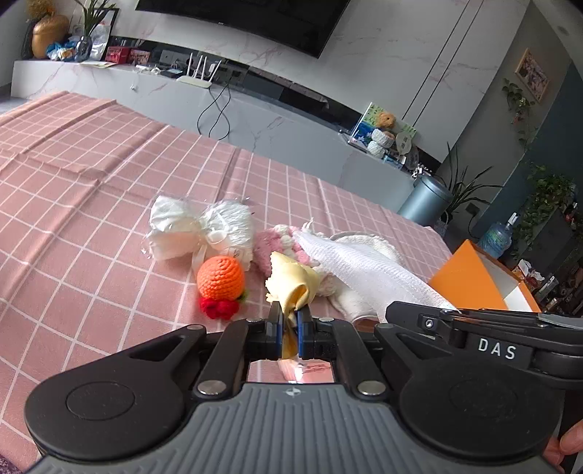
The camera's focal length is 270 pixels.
The spot at pixel (445, 162) and the spot at pixel (333, 55): distance in feet? Answer: 3.7
Straight-line distance, the spot at pixel (231, 383) to the spot at pixel (462, 119) in feet? Answer: 7.1
From this vantage point, how far off is the spot at pixel (333, 55) in feet? Answer: 4.4
Report the depth value at the spot at pixel (462, 119). Use feet. Answer: 5.1
From this vantage point, how far off is the spot at pixel (445, 162) in feet? Answer: 5.8
